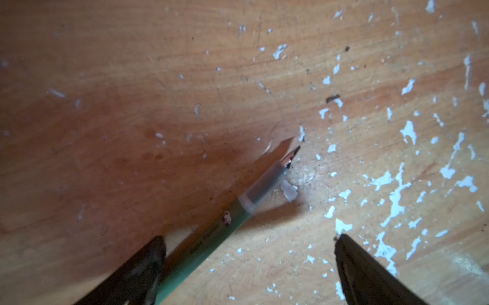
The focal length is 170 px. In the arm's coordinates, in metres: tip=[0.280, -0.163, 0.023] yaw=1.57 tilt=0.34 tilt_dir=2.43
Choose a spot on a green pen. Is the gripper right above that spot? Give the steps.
Green pen: pixel (245, 206)
Where the gripper would land: (241, 228)
Offset right in the image ~ 0.000 m
Offset up in the image ~ 0.020 m
Image right, in the arm's axes = (cos(yaw), sin(yaw)) = (cos(1.57), sin(1.57)) = (0.001, 1.000)
Image up, in the arm's axes = (-sin(yaw), cos(yaw)) = (-1.000, 0.001)
Move = offset right * image right + offset up * image up = 0.000 * (0.001, 1.000) + 0.020 * (-1.000, 0.001) = (-0.020, 0.000) m
Goal = tip + move = (0.280, -0.163) + (-0.020, 0.000) = (0.260, -0.163) m
Length of the move = sqrt((-0.020)**2 + 0.000**2) = 0.02000 m
Lined up (within 0.02 m)? 0.02000 >= 0.02, so no
